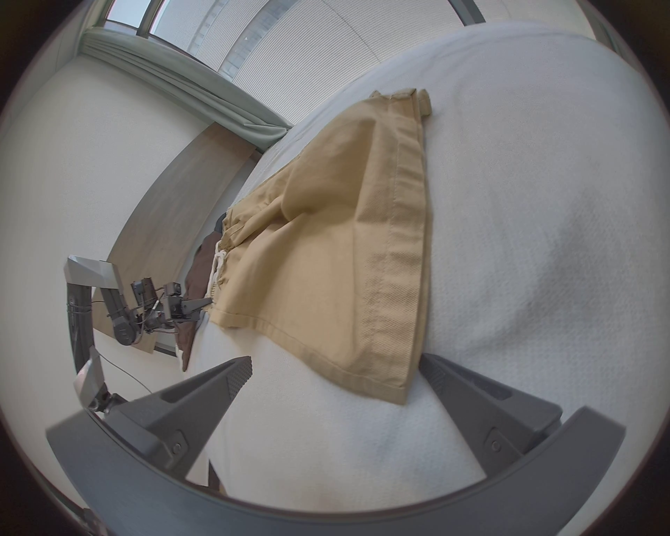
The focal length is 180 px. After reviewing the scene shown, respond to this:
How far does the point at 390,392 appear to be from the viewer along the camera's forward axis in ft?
0.24

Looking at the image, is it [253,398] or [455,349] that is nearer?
[455,349]

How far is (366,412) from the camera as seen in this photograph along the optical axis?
0.08 metres

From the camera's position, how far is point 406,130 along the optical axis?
0.376 feet

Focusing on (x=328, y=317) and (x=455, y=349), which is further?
(x=328, y=317)

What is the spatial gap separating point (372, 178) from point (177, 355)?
2.994 ft

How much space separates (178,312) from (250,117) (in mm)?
1247

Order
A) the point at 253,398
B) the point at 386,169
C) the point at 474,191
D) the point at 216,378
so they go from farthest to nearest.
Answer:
the point at 253,398 → the point at 386,169 → the point at 474,191 → the point at 216,378

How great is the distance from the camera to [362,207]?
0.11 meters

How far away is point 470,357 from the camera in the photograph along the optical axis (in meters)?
0.06

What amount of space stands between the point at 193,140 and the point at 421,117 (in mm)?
1398

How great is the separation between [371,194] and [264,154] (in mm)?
1271

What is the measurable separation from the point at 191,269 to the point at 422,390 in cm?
67.6

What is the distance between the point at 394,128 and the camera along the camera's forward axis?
4.41 inches

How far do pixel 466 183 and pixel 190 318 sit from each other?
490mm

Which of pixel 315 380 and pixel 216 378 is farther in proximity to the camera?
pixel 315 380

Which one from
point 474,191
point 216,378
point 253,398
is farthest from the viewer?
point 253,398

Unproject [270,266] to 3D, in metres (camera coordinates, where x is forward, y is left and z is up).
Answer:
(0.182, 0.066, 0.003)

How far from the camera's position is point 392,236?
0.318 ft

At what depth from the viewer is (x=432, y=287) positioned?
0.270ft

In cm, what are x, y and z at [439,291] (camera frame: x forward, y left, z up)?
(7.9, -5.1, -1.1)

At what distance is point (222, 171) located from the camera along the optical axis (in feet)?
3.20

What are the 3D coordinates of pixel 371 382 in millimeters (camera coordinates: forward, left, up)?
(82, -19, -58)
